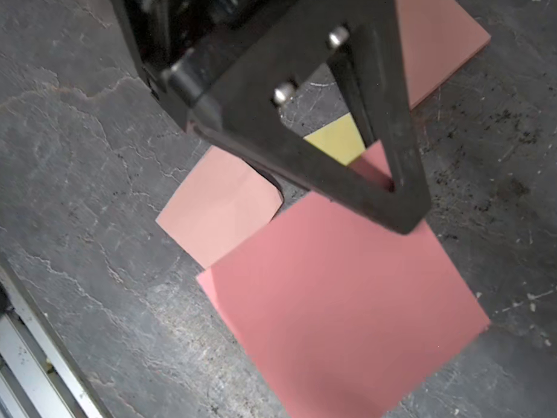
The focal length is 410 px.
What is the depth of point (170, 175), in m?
0.32
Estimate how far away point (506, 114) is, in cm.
27.4
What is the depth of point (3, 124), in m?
0.35
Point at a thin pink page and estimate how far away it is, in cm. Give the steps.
Pixel: (346, 303)
Opposite edges: (260, 371), (438, 240)
Size in the image = sqrt((438 - 260)^2 + (371 - 240)^2) = 221 px
Physical size: about 7.6 cm
Distance from the camera = focal length * physical size / size in the image = 410 * 7.6 / 221 = 14.1 cm
